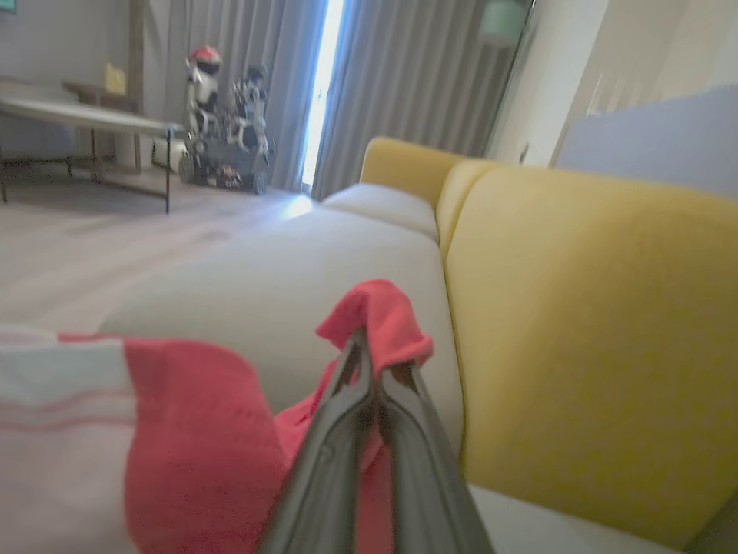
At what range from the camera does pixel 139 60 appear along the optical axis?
2.977 m

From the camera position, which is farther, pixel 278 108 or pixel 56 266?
pixel 278 108

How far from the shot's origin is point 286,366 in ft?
1.690

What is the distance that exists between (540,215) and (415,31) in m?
3.321

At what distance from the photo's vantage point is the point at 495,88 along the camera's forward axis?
10.798 feet

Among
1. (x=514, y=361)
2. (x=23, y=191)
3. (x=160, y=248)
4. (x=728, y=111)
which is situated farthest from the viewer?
(x=23, y=191)

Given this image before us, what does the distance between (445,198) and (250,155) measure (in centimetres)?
192.2

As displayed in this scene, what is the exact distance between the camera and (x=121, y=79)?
270.0 centimetres

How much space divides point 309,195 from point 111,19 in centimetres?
193.8

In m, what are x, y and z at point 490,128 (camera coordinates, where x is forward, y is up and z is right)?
(3.379, 1.289, 1.060)

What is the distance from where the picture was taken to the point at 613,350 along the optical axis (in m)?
0.384

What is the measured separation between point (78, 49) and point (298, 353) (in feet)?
10.830

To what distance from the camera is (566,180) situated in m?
0.636

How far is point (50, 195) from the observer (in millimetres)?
2016

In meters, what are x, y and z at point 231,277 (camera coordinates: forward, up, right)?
(0.680, -0.001, -0.245)

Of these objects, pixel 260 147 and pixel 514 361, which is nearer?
pixel 514 361

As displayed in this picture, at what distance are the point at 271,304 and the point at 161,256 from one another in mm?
1225

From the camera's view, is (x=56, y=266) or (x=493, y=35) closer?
(x=56, y=266)

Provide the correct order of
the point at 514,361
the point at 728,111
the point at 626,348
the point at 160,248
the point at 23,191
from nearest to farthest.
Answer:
the point at 626,348 → the point at 514,361 → the point at 728,111 → the point at 160,248 → the point at 23,191

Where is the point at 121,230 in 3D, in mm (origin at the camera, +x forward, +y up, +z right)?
(1785, 216, -1158)

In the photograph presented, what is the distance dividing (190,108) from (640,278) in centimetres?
371.3

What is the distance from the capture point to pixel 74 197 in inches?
81.23

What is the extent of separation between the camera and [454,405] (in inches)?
21.32
